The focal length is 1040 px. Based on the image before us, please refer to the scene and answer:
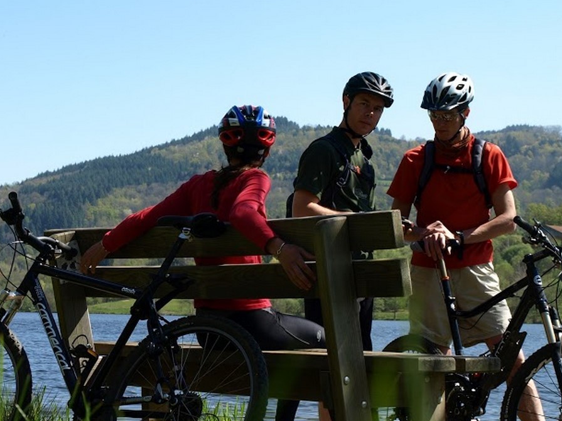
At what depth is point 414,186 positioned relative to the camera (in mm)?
5663

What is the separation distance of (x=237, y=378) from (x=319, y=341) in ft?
1.71

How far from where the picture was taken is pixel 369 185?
5.73 m

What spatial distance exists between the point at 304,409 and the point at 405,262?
11540mm

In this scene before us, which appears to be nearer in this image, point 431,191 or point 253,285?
point 253,285

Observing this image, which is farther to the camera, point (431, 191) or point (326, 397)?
point (431, 191)

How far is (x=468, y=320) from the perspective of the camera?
5.55m

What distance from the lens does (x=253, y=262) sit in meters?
5.01

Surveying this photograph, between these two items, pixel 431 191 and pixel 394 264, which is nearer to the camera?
pixel 394 264

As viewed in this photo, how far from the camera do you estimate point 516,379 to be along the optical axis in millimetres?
5056

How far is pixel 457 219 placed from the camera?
5574mm

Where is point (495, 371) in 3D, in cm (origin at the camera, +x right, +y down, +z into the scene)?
(106, 80, 517)

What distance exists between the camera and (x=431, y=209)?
5655mm

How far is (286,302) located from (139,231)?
6771 cm

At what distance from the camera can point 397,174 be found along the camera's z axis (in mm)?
5663

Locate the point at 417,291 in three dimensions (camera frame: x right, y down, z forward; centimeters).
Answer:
(75, 45, 575)

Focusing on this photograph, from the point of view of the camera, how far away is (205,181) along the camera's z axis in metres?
5.05

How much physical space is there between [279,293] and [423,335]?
1.31m

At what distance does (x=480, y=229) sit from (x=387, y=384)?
1162 millimetres

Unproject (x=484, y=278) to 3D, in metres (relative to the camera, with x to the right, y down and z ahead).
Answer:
(1.09, 0.36, 5.58)

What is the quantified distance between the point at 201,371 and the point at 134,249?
85 centimetres
